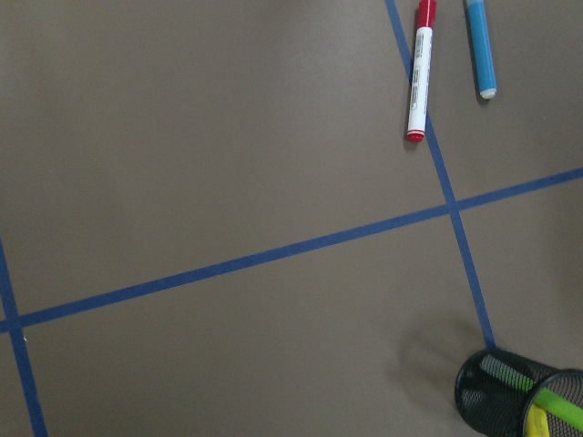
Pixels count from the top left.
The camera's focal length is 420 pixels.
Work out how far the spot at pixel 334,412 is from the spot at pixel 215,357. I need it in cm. 11.8 cm
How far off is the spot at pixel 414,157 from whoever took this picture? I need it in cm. 40.9 cm
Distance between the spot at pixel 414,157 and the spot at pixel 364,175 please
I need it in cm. 5.4 cm
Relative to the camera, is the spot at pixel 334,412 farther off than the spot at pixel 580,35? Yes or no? no
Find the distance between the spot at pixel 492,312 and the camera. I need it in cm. 40.8 cm
